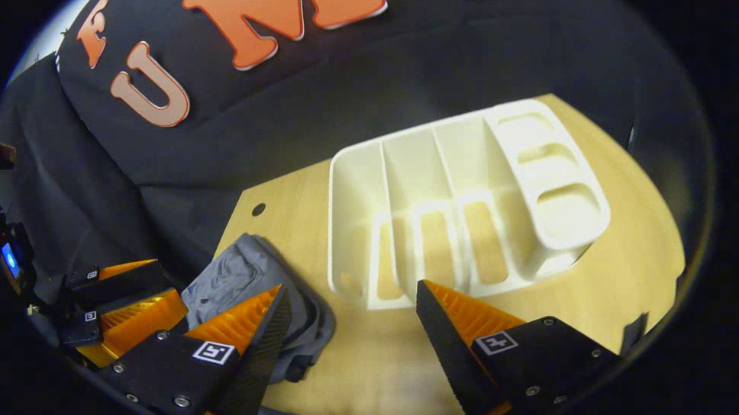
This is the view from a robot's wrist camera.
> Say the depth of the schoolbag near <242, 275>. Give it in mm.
about 430 mm
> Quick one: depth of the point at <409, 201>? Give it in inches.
about 17 in
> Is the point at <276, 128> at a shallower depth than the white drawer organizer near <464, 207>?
no
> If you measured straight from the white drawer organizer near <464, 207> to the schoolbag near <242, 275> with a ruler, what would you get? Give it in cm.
about 45 cm
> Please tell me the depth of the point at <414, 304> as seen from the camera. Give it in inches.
about 13 in
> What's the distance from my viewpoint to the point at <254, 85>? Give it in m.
about 0.46 m
